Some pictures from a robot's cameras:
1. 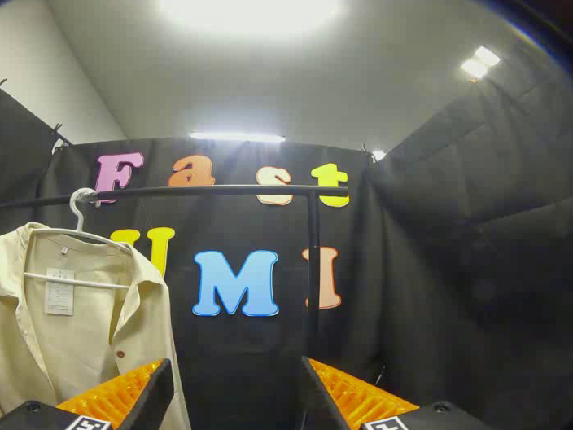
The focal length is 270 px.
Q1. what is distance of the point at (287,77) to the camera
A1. 2.35 metres

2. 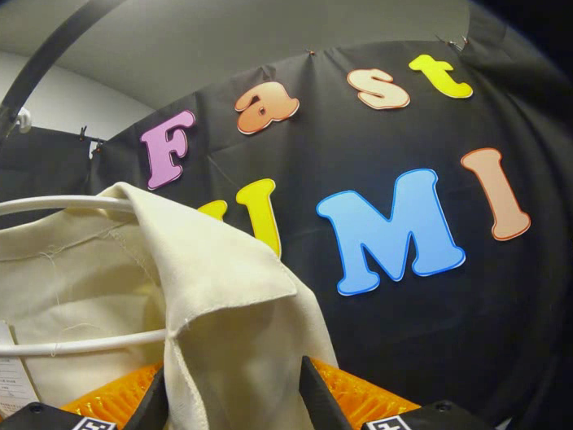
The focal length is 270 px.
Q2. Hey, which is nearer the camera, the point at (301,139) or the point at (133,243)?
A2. the point at (133,243)

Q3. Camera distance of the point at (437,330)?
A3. 0.51 metres

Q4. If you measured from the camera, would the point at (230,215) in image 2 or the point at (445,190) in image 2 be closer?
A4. the point at (445,190) in image 2

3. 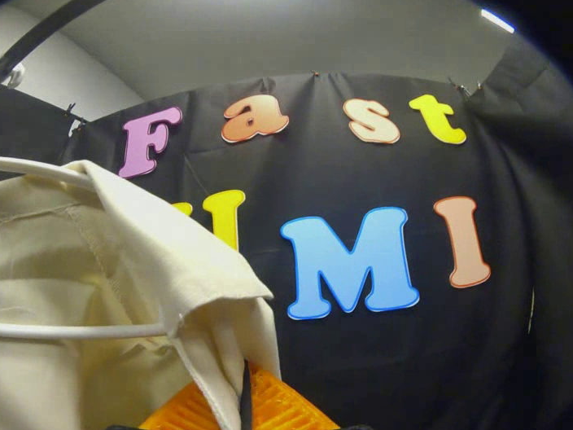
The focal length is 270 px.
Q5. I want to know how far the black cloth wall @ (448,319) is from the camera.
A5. 0.54 metres

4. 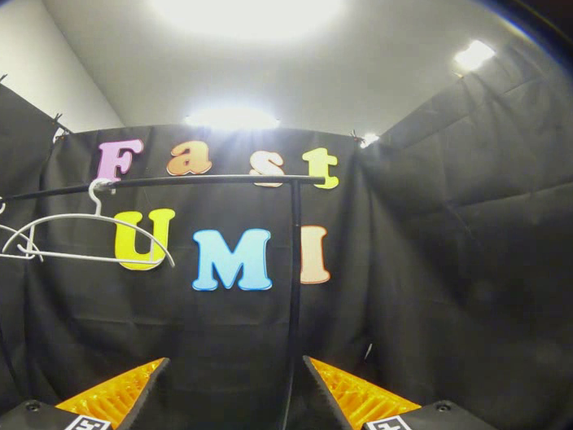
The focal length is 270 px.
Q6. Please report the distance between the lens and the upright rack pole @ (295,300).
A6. 0.45 metres

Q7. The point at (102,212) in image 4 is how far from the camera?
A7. 1.02 metres

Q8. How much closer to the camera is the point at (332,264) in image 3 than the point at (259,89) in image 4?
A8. 1.98 metres

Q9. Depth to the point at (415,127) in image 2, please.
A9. 0.68 metres

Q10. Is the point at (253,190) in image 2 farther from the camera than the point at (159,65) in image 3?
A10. no

